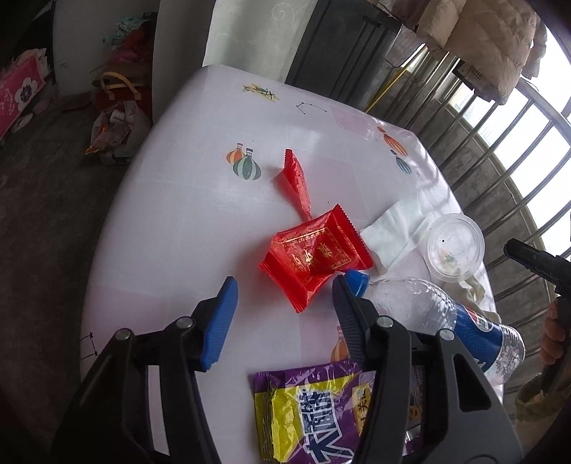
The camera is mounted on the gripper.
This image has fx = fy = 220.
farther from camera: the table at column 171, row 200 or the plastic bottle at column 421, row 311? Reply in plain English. For the table at column 171, row 200 versus the plastic bottle at column 421, row 311, the deeper object is the table.
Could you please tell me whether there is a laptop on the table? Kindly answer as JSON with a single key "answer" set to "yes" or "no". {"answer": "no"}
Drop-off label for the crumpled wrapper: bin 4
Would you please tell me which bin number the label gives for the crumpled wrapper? The label gives bin 4.
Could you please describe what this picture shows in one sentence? A black robotic gripper with blue-padded fingers reaches over a white table holding a clear plastic bottle, a red wrapper, a purple and yellow packet and other litter, with a metal railing beside it.
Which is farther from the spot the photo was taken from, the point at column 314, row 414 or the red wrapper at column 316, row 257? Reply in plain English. Comparing the point at column 314, row 414 with the red wrapper at column 316, row 257, the object at greater depth is the red wrapper.
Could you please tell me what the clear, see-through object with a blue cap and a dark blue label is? It is a plastic bottle.
